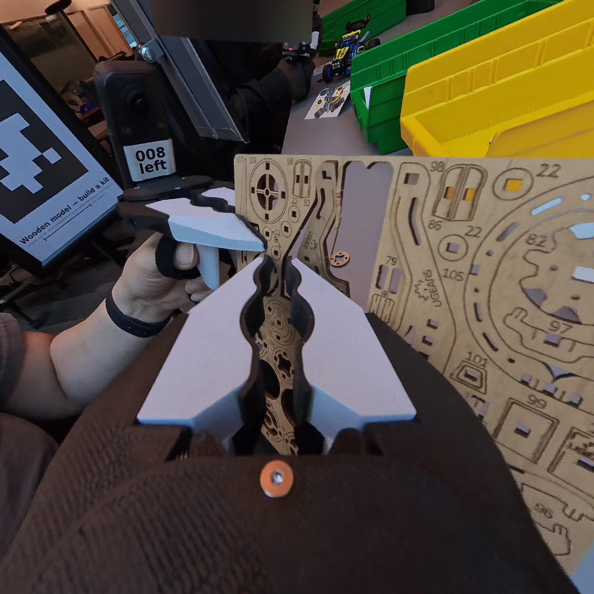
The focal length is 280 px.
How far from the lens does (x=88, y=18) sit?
4.511 meters

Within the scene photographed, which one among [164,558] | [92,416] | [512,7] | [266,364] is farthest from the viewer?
[512,7]

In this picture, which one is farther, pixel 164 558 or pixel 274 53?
pixel 274 53

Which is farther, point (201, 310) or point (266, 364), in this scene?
point (266, 364)

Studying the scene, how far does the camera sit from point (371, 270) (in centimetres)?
28.8

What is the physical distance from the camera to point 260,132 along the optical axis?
0.772 meters

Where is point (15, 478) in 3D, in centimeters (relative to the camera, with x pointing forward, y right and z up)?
(23.4, -24.0, -15.3)

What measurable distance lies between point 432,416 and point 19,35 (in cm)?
709.7

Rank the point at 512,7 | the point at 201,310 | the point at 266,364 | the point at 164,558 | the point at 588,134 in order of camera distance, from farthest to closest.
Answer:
the point at 512,7
the point at 588,134
the point at 266,364
the point at 201,310
the point at 164,558

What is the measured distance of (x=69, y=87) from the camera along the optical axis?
3852mm

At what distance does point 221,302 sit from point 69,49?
277.78 inches

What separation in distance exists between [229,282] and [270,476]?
7.3 centimetres

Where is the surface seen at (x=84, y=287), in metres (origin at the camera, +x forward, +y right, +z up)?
(2.083, -1.646, 0.077)

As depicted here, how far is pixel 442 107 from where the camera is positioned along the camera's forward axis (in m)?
0.347

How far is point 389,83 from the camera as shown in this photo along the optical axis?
35.5 centimetres

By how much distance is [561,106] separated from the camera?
342mm

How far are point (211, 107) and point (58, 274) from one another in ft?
9.141

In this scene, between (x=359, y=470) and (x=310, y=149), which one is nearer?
(x=359, y=470)

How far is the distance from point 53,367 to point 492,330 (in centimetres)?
41.5

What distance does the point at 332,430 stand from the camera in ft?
0.241

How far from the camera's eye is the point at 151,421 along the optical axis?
6.3 centimetres

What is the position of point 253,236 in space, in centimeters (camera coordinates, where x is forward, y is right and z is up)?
(14.4, -2.3, 3.2)

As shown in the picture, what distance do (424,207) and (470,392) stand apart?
0.062 m
